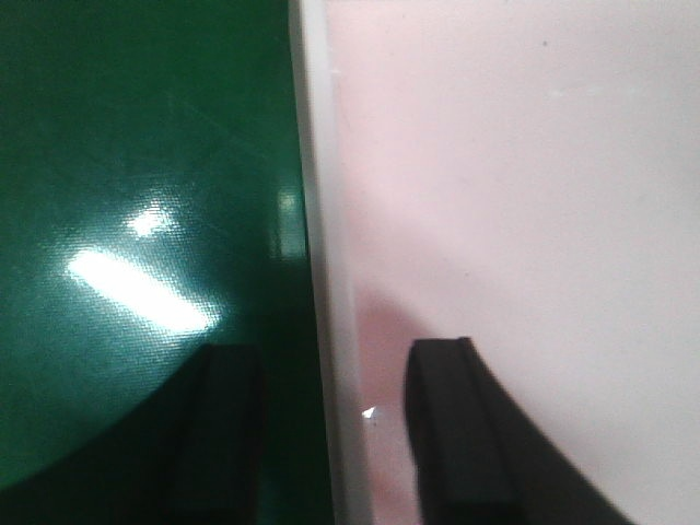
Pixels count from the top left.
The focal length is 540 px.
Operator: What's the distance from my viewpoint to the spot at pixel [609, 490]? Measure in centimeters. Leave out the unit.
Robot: 18.3
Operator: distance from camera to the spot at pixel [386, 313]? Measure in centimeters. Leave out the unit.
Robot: 18.3
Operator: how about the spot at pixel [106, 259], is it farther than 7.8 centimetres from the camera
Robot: yes
